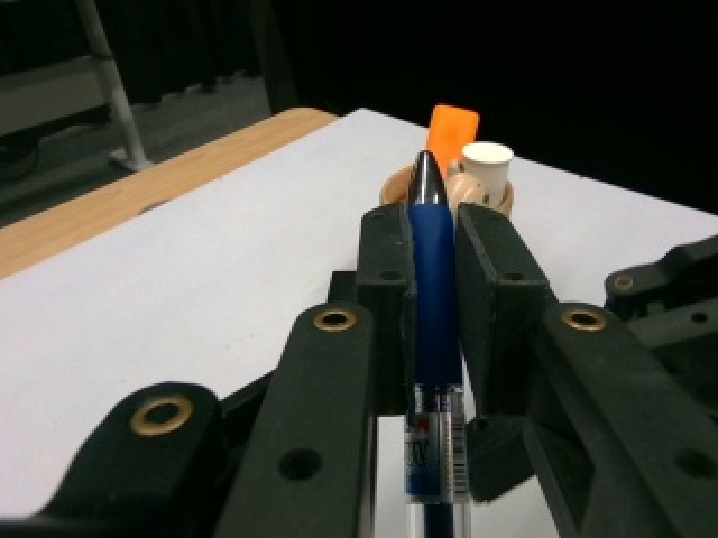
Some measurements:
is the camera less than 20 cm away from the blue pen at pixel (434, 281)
Yes
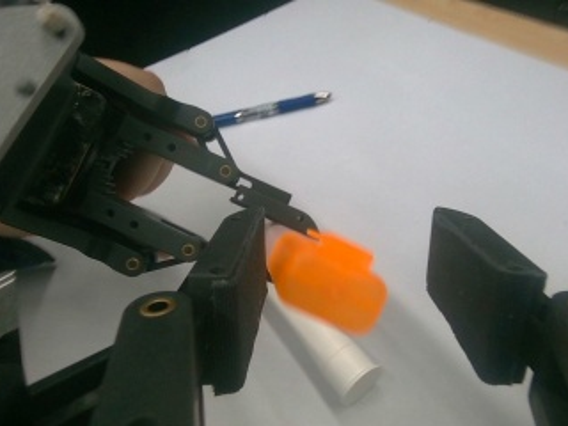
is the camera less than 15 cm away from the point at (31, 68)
Yes
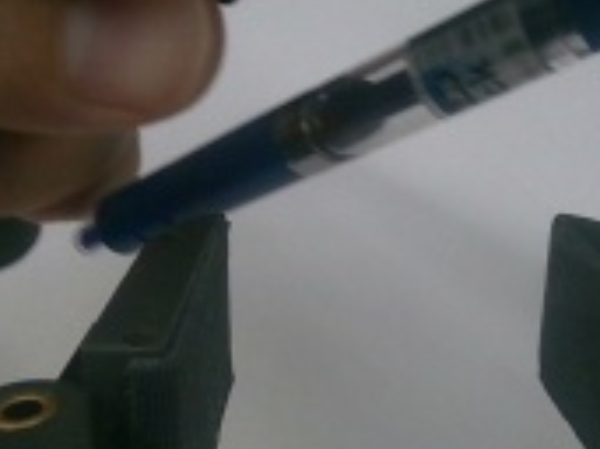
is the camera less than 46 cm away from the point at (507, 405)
Yes
